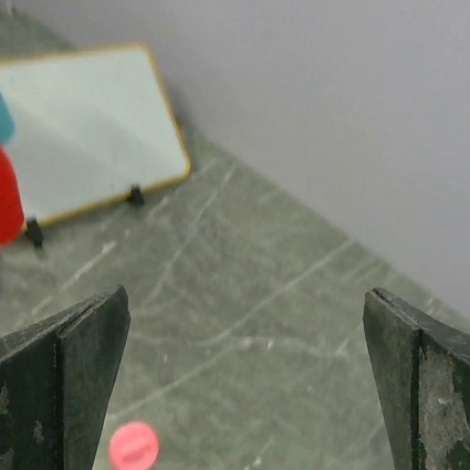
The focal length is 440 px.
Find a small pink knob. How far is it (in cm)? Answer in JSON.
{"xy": [135, 441], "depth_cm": 36.6}
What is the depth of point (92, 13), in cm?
74.8
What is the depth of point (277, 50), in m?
0.603
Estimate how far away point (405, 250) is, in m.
0.698
